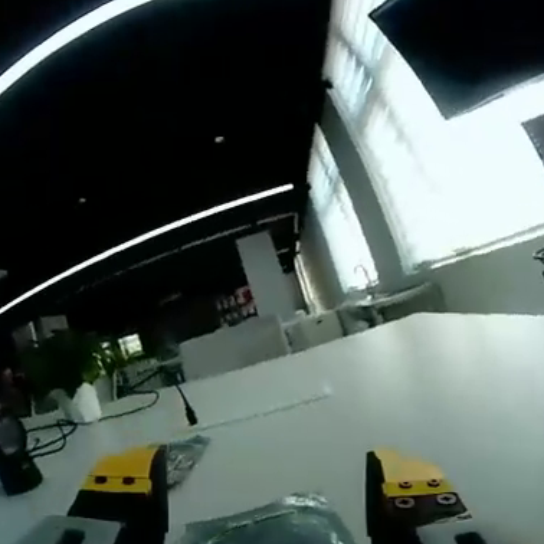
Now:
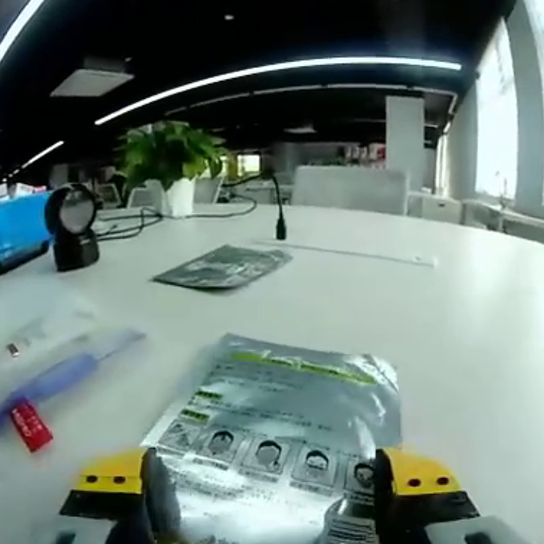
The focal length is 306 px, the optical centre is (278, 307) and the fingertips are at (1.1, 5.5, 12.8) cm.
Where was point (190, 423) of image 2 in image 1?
out of view
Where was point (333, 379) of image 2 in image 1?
[280, 519]
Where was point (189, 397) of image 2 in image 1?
out of view
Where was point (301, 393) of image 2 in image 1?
[266, 537]
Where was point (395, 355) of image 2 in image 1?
[318, 482]
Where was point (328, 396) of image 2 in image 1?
[285, 529]
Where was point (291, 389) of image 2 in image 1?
[258, 538]
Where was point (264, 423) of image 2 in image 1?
out of view
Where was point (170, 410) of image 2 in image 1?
out of view
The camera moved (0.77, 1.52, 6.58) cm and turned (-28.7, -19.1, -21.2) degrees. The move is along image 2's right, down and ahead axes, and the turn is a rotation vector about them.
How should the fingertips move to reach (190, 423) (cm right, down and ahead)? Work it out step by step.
In image 1: out of view, so can't triangulate
Depth by eye ~ 13.6 cm
Right of the camera ~ -4.3 cm
Down from the camera ~ 5.6 cm
Offset = (right, down, depth) - fingertips = (-4.3, 5.6, 13.6) - (1.1, 5.5, 12.8) = (-5.4, 0.1, 0.8) cm
Between the fingers? no
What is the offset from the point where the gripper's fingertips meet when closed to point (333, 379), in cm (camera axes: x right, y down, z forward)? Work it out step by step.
In image 1: (280, 519)
Lens distortion: too large to triangulate
Depth by eye ~ 16.7 cm
Right of the camera = (x - centre x) * depth / focal length = (333 - 278) * 16.7 / 306 = 3.0 cm
Down from the camera = (y - centre y) * depth / focal length = (379 - 307) * 16.7 / 306 = 3.9 cm
Offset = (right, down, depth) - fingertips = (3.0, 3.9, 16.7) - (1.1, 5.5, 12.8) = (1.9, -1.6, 3.9) cm
Between the fingers? no
